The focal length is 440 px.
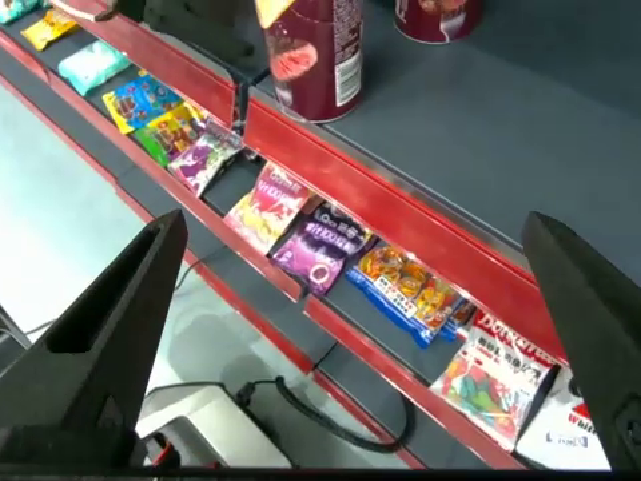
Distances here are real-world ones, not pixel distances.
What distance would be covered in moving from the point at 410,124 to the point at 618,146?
134 mm

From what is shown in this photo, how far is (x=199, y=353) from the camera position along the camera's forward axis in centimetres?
115.6

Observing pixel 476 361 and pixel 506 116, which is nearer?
pixel 506 116

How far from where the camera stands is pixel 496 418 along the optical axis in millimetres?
579

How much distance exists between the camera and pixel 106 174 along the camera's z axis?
1385 millimetres

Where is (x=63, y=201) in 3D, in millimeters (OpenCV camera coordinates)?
(-860, -131, 1464)

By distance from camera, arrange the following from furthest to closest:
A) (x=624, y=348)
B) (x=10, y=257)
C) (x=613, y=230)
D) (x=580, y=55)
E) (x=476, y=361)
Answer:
(x=10, y=257), (x=476, y=361), (x=580, y=55), (x=613, y=230), (x=624, y=348)

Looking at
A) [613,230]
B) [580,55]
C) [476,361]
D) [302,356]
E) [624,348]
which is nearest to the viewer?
[624,348]

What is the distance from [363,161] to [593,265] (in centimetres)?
20.9

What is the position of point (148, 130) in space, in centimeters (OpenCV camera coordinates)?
(-34.4, -22.0, 88.0)

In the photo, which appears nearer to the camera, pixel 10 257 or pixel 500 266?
pixel 500 266

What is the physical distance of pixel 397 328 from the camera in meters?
0.653

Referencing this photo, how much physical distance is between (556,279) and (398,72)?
267mm

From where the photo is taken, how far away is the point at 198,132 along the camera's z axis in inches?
34.73

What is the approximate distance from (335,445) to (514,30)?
3.085 feet

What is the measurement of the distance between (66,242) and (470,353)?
1291mm

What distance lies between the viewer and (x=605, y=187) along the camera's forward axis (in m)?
0.272

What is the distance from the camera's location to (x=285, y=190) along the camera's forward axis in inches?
29.81

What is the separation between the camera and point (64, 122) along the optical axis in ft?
4.844

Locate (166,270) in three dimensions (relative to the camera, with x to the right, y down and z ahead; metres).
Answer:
(-0.038, 0.007, 0.108)

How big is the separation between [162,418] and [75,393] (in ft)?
3.105

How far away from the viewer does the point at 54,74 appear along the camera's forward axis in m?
1.009

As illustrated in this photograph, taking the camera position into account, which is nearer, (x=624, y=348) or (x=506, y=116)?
(x=624, y=348)
